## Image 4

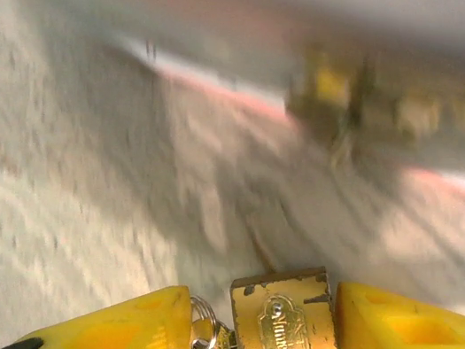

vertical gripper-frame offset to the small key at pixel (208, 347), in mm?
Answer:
That's 18 mm down, gripper frame.
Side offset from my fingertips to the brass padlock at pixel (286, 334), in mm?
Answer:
My estimate is 5 mm right.
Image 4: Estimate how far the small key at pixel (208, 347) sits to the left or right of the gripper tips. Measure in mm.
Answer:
Approximately 16 mm left.
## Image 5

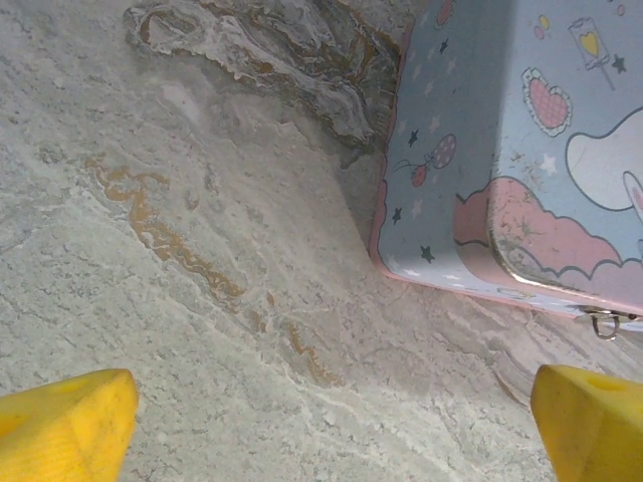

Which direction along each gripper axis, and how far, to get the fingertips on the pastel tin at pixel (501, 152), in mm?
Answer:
Should be 43 mm right, 49 mm up and 31 mm forward.
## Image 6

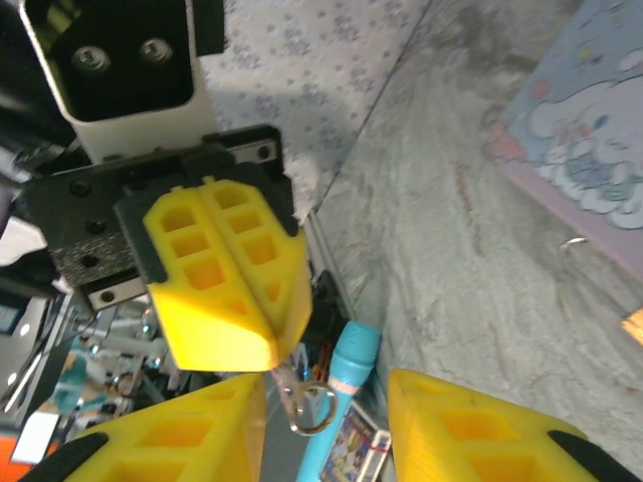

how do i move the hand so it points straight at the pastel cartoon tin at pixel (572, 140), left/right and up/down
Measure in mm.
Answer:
Correction is 131 mm right and 33 mm up.
